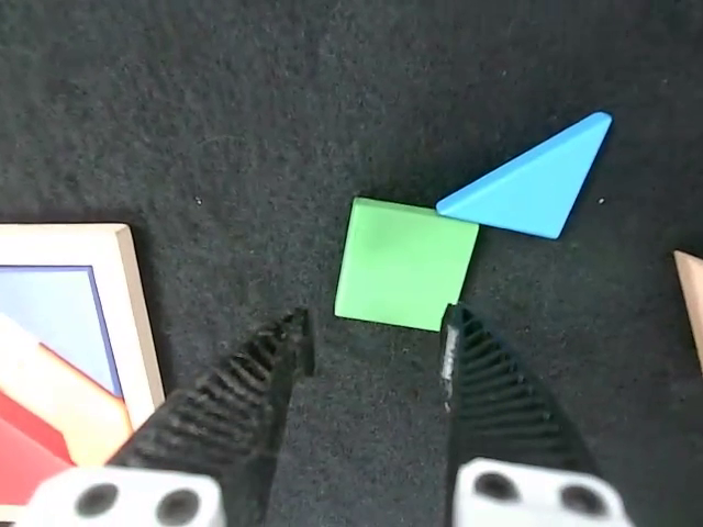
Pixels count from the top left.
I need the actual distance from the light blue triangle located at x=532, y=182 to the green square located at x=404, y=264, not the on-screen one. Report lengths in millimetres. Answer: Looks like 41 mm.
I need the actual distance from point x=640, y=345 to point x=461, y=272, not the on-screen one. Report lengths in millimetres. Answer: Looks like 66 mm.
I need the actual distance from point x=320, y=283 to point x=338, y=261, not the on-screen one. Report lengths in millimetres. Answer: Looks like 10 mm.
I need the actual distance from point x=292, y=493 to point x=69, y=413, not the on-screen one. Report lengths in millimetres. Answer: Looks like 85 mm.
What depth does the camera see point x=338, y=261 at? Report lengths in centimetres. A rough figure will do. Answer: It's 15 cm away.
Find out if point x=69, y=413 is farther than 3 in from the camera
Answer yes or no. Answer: Yes.
